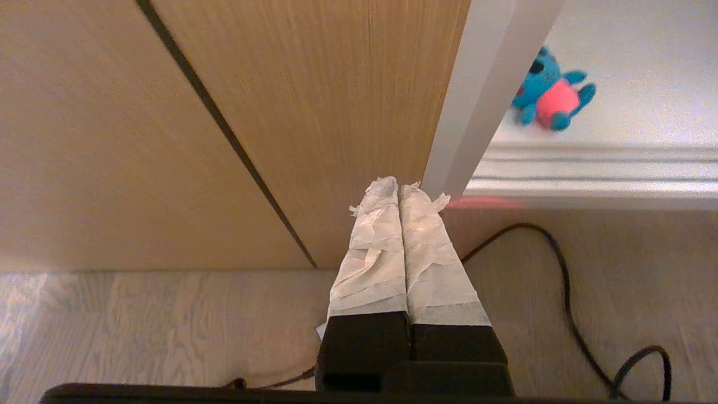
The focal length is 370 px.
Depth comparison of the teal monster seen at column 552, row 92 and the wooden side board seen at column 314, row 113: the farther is the teal monster.
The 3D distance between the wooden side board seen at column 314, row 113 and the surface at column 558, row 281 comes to 25 inches.
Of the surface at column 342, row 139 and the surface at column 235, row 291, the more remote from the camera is the surface at column 235, row 291.
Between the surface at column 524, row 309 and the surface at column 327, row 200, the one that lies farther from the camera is the surface at column 524, row 309.
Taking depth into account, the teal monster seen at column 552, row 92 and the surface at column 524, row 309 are 16 inches apart.
